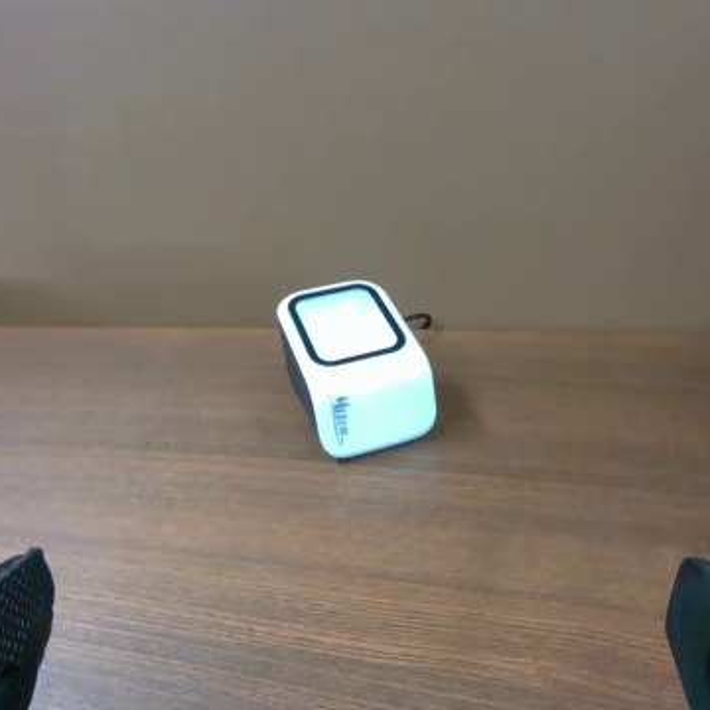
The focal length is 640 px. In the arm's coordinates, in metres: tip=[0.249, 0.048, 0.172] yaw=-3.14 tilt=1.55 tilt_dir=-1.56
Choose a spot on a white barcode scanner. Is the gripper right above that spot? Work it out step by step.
White barcode scanner: at (357, 369)
Spot straight below the gripper: below the image
Gap right in the image ≈ -0.016 m
Gap up in the image ≈ 0.324 m
Image right, in the arm's axes = (cos(yaw), sin(yaw)) = (cos(-3.14), sin(-3.14)) = (-1.000, -0.002)
Image up, in the arm's axes = (-sin(yaw), cos(yaw)) = (0.002, -1.000)
Move = gap right × image right + gap up × image up = -0.016 × (-1.000, -0.002) + 0.324 × (0.002, -1.000) = (0.017, -0.324) m
New position = tip + move = (0.249, 0.048) + (0.017, -0.324) = (0.266, -0.276) m
Length of the move = √(0.017² + (-0.324)²) = 0.324 m
Lined up (within 0.02 m)? 0.324 ≥ 0.02, so no
